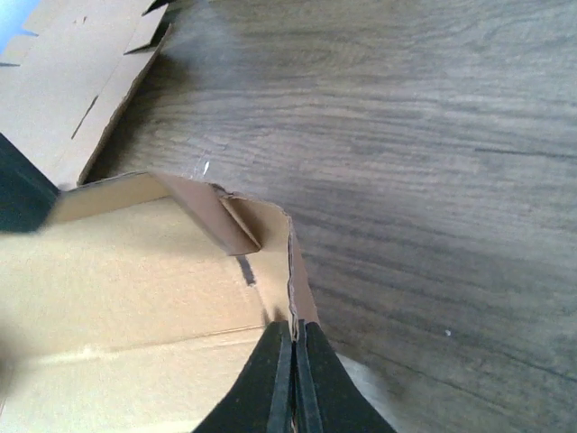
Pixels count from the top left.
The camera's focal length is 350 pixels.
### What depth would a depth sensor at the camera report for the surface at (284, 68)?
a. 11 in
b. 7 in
a

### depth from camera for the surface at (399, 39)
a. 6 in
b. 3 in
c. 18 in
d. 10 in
d

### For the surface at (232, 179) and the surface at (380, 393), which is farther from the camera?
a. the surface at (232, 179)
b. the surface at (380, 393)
a

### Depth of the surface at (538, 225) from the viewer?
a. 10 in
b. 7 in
b

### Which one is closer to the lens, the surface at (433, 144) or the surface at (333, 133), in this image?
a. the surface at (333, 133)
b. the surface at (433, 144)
b

